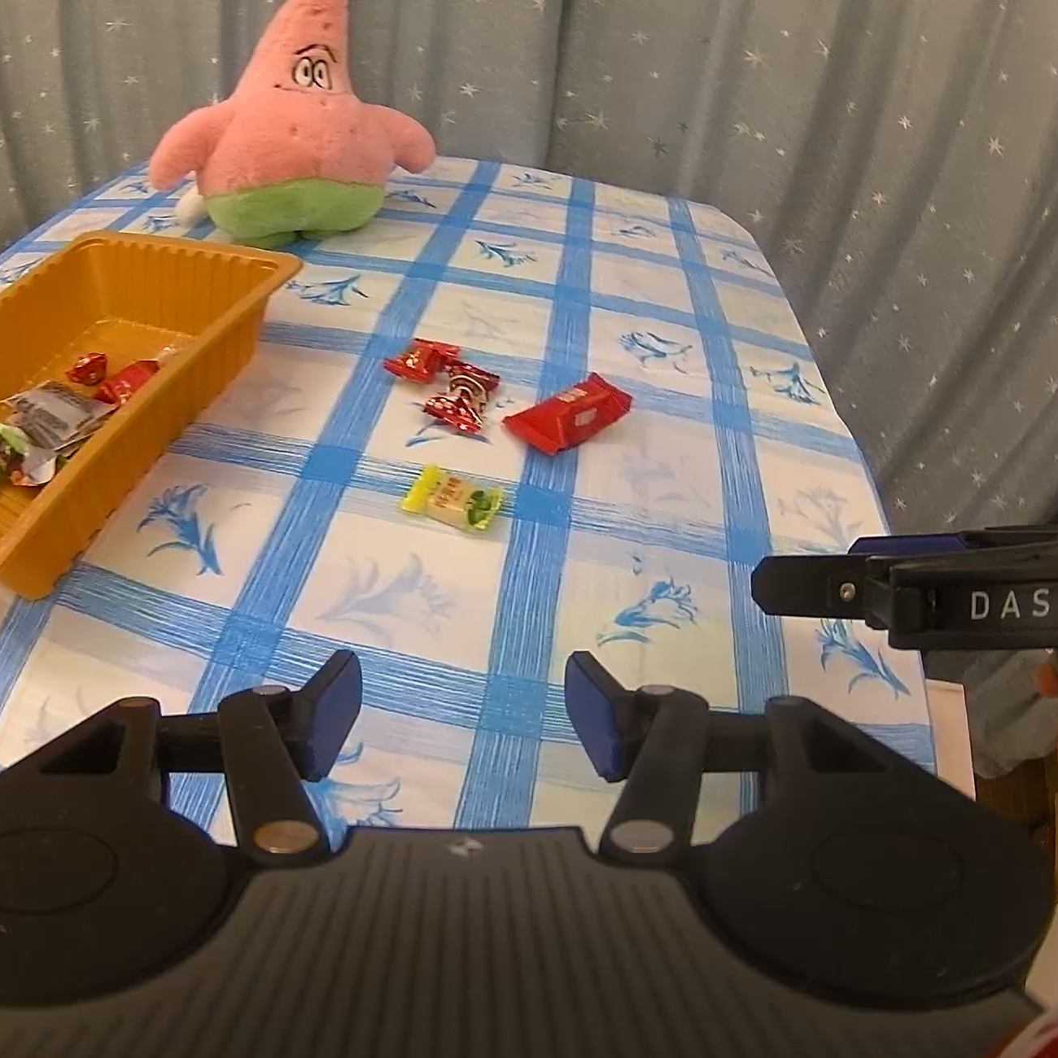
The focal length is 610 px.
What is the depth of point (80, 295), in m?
0.373
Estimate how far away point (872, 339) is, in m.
0.790
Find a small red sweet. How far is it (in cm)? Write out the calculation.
Pixel: (564, 420)
Edges: (523, 440), (621, 390)
Size in the image = √((621 − 523)² + (440 − 390)²) = 110 px
Physical size ≈ 6.3 cm
Distance from the camera = focal length × physical size / size in the image = 610 × 6.3 / 110 = 34.9 cm
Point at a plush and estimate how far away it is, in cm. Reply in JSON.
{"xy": [293, 155], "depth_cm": 39.1}
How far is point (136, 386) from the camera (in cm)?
30.5
